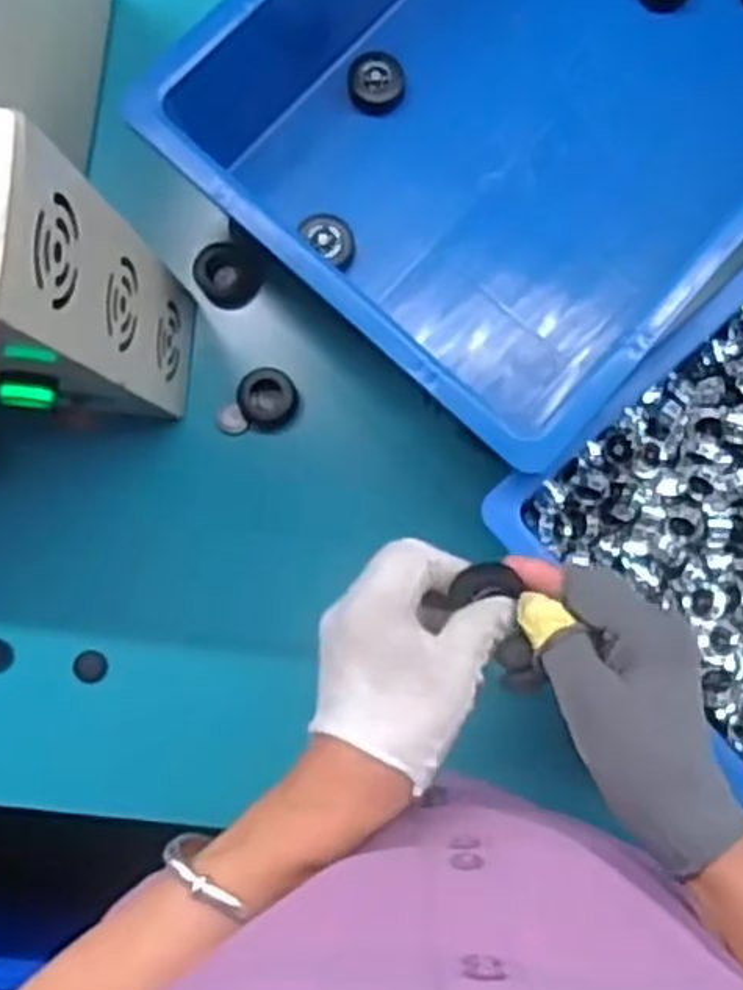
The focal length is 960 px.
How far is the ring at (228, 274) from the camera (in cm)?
65.2
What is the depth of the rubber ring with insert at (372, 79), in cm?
65.6
